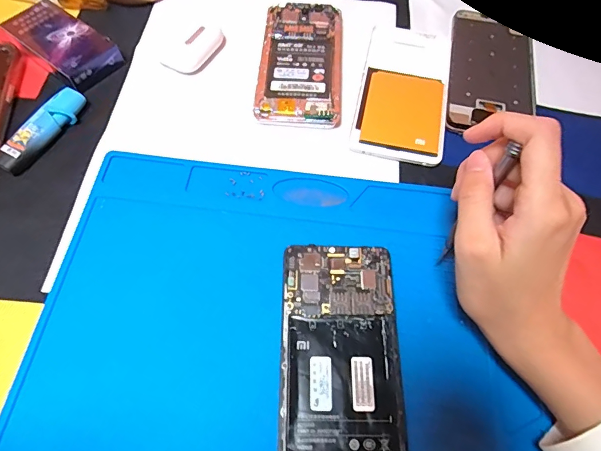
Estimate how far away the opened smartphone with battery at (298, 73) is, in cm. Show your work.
Opposite edges: (298, 3), (298, 125)
True span ≈ 10.9 cm
Apparent span = 125 − 3 = 122 px
Focal length ≈ 420 px
Distance from the camera = focal length × true span / apparent span = 420 × 10.9 / 122 = 37.5 cm
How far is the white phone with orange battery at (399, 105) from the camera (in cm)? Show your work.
Opposite edges: (420, 33), (394, 160)
True span ≈ 11.5 cm
Apparent span = √((420 − 394)² + (160 − 33)²) = 130 px
Distance from the camera = focal length × true span / apparent span = 420 × 11.5 / 130 = 37.2 cm
